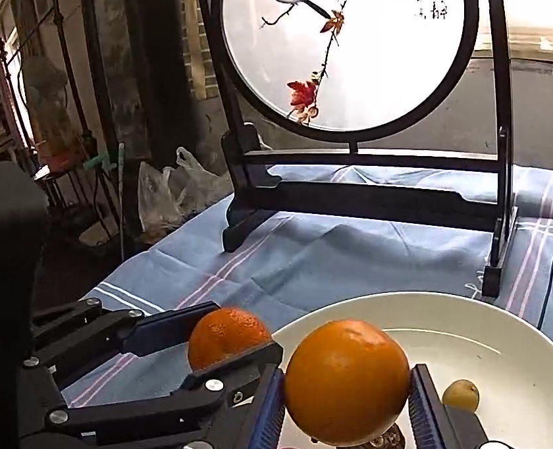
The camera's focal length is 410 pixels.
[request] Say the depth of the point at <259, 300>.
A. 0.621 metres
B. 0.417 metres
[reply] B. 0.417 metres
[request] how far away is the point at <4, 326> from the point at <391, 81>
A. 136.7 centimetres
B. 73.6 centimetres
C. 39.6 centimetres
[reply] C. 39.6 centimetres
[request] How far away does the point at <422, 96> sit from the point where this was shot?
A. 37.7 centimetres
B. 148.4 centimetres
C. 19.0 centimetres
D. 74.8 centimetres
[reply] A. 37.7 centimetres
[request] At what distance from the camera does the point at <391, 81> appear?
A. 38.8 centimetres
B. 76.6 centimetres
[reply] A. 38.8 centimetres
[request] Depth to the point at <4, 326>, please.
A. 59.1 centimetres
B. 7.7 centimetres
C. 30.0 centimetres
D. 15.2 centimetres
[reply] B. 7.7 centimetres
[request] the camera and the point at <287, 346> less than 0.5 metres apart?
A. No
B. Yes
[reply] B. Yes
